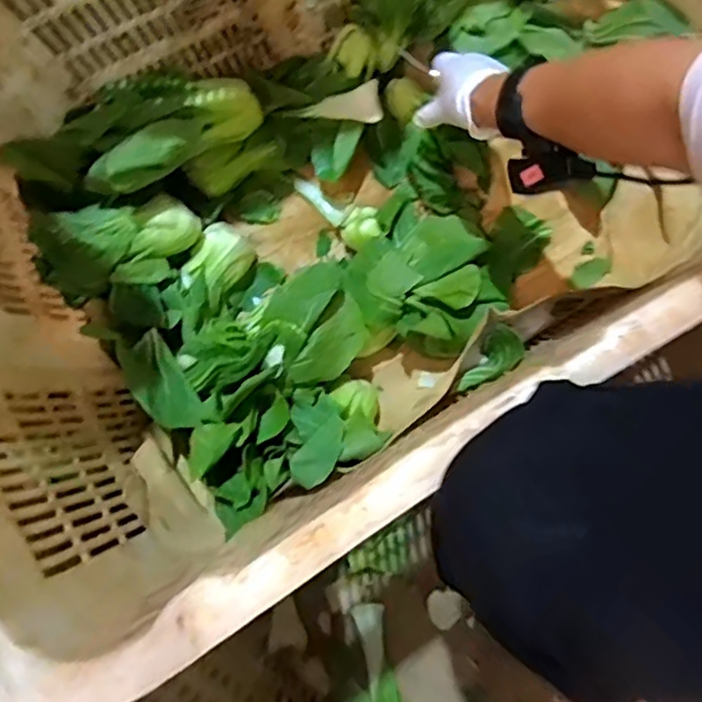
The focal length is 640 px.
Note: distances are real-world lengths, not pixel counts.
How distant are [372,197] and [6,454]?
0.428 meters

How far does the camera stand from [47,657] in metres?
0.352

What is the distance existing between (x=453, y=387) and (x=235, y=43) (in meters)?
0.404

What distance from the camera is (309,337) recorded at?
589mm

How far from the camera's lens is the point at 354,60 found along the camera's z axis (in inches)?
25.36

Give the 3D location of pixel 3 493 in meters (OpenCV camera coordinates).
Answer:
(-0.197, 0.076, 0.412)

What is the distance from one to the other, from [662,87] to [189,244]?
0.462 m

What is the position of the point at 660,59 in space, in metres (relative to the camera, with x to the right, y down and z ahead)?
(0.177, -0.167, 0.325)

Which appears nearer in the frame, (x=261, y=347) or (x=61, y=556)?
(x=61, y=556)

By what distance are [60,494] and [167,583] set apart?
93 millimetres

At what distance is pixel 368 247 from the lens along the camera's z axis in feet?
2.150

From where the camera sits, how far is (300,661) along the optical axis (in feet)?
2.248

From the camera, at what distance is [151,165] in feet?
1.882

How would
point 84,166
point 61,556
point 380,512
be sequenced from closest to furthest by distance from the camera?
point 380,512 → point 61,556 → point 84,166

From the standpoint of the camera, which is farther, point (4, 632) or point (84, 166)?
point (84, 166)

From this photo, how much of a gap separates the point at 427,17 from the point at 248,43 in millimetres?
189

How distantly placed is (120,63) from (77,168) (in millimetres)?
103

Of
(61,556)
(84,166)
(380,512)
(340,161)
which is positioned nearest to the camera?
(380,512)

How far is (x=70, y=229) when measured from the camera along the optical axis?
1.933 ft

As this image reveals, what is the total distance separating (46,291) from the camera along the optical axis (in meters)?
0.592

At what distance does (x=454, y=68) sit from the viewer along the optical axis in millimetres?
565

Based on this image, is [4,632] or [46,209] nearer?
[4,632]

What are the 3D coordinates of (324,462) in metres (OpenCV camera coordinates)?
(-0.018, 0.085, 0.549)
